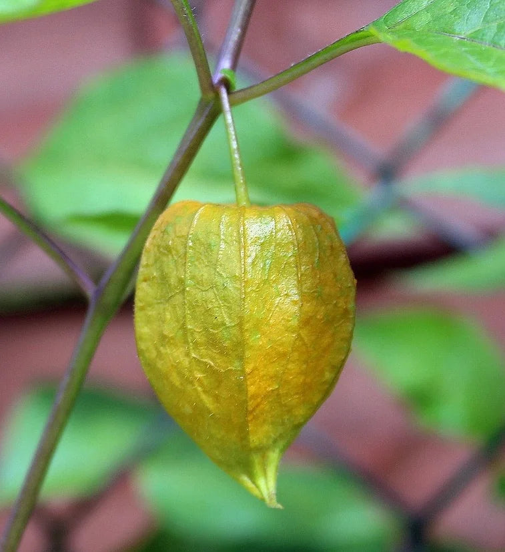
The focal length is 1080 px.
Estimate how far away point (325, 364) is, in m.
0.167
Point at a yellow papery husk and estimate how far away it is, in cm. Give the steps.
Position in the image: (244, 326)
Endpoints: (241, 206), (255, 494)
Size in the image = sqrt((255 - 241)**2 + (494 - 206)**2) = 288 px
Actual size ~ 4.4 cm
Distance = focal length * actual size / size in the image = 1080 * 4.4 / 288 = 16.5 cm
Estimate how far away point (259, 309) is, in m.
0.162
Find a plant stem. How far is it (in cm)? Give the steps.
Position in the image: (304, 66)
Endpoints: (231, 102), (371, 34)
Size in the image = sqrt((371 - 231)**2 + (102 - 34)**2) = 156 px
Actual size ~ 2.4 cm
Distance = focal length * actual size / size in the image = 1080 * 2.4 / 156 = 16.6 cm
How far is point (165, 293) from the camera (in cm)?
16.8
